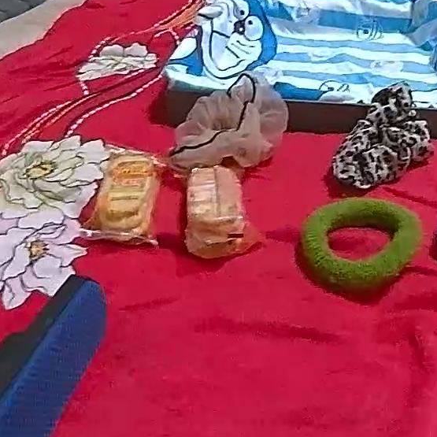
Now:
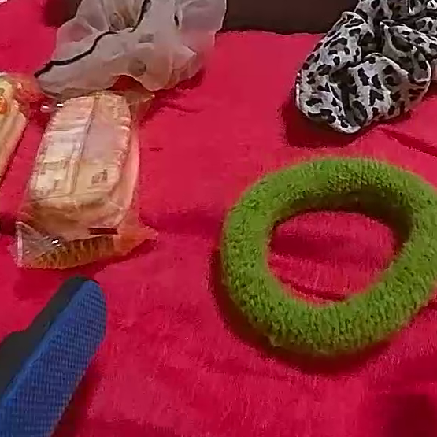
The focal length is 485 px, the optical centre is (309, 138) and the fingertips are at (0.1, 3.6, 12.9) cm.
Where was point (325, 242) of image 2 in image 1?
[354, 241]
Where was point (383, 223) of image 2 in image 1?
[383, 231]
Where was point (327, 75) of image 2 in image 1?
[351, 156]
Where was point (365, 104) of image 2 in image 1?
[373, 172]
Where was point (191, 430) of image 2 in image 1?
[293, 324]
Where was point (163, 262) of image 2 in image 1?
[267, 253]
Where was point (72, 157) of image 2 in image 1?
[212, 198]
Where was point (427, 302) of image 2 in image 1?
[407, 265]
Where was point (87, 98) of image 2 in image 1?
[208, 169]
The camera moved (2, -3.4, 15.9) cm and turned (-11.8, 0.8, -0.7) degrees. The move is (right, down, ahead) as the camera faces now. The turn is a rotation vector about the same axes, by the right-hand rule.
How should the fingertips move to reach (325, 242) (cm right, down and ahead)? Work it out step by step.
In image 1: (354, 241)
Lens distortion: small
With the camera's turn undone = (354, 241) rotated by (11.8, -0.8, 0.7) degrees = (346, 140)
Parallax in y = 140 - 242 = -102 px
Pixels from centre = 140 - 138 = 2 px
Depth = (focal length · move down - pixels from centre · move ahead) / parallax = (485 · (-3.4) - 2 · 15.9) / (-102) = (-1649 - 31.8) / (-102) = -1680.8 / (-102) = 16.5 cm
Right of the camera = (x - centre x) · depth / focal length = (325 - 309) · 16.5 / 485 = 0.5 cm
Down from the camera = (y - centre y) · depth / focal length = (242 - 138) · 16.5 / 485 = 3.5 cm
From the fingertips = (right, down, depth) - fingertips = (0.5, 3.5, 16.5) - (0.1, 3.6, 12.9) = (0.4, -0.1, 3.6) cm
Between the fingers? no
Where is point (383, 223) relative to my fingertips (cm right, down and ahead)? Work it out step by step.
In image 1: (383, 231)
Lens distortion: small
With the camera's turn undone = (383, 231) rotated by (11.8, -0.8, 0.7) degrees = (374, 131)
Parallax in y = 131 - 223 = -92 px
Pixels from centre = 131 - 138 = -7 px
Depth = (focal length · move down - pixels from centre · move ahead) / parallax = (485 · (-3.4) - (-7) · 15.9) / (-92) = (-1649 - (-111.3)) / (-92) = -1537.7 / (-92) = 16.7 cm
Right of the camera = (x - centre x) · depth / focal length = (383 - 309) · 16.7 / 485 = 2.5 cm
Down from the camera = (y - centre y) · depth / focal length = (223 - 138) · 16.7 / 485 = 2.9 cm
From the fingertips = (right, down, depth) - fingertips = (2.5, 2.9, 16.7) - (0.1, 3.6, 12.9) = (2.4, -0.7, 3.8) cm
Between the fingers? no
